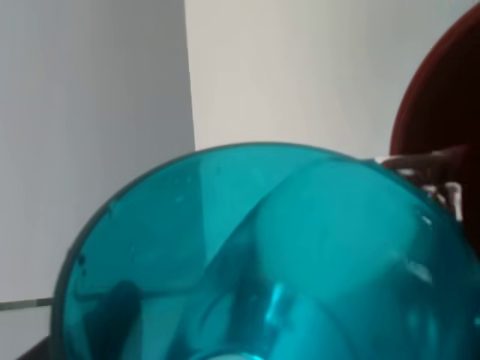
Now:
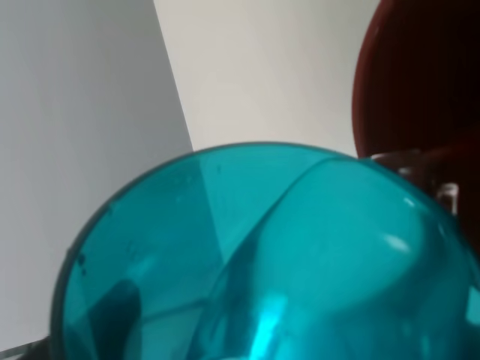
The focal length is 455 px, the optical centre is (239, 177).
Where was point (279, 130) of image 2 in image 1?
[288, 134]
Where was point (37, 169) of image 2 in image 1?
[27, 128]
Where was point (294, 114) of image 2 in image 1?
[306, 121]
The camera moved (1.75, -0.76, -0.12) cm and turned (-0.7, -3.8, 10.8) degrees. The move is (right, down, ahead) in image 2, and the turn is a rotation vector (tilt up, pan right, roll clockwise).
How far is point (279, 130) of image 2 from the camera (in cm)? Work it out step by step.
In image 1: (288, 134)
Lens distortion: small
Without the rotation = (288, 134) rotated by (0.7, 3.8, -10.8) degrees = (309, 117)
Disparity in x = 309 - 279 = 30 px
Pixels from centre = 309 - 239 = 70 px
Depth = (focal length · move right - pixels from centre · move ahead) / disparity = (455 · 1.75 - 70 · (-0.12)) / 30 = (796.25 - (-8.4)) / 30 = 804.65 / 30 = 26.8 cm
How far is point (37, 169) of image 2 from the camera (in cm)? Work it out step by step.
In image 1: (27, 128)
Lens distortion: small
Without the rotation = (27, 128) rotated by (0.7, 3.8, -10.8) degrees = (57, 161)
Disparity in x = 57 - 37 = 20 px
Pixels from centre = 57 - 239 = -182 px
Depth = (focal length · move right - pixels from centre · move ahead) / disparity = (455 · 1.75 - (-182) · (-0.12)) / 20 = (796.25 - 21.84) / 20 = 774.41 / 20 = 38.7 cm
